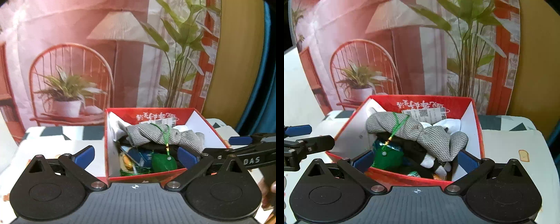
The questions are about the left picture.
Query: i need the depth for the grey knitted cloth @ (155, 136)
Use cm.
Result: 29.0cm
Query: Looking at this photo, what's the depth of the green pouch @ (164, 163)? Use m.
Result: 0.248m
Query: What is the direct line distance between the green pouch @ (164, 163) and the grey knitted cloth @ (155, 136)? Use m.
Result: 0.067m
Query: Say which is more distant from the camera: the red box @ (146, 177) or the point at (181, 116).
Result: the point at (181, 116)
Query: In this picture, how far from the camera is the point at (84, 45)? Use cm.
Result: 39.6cm
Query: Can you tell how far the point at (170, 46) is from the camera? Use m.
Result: 0.460m
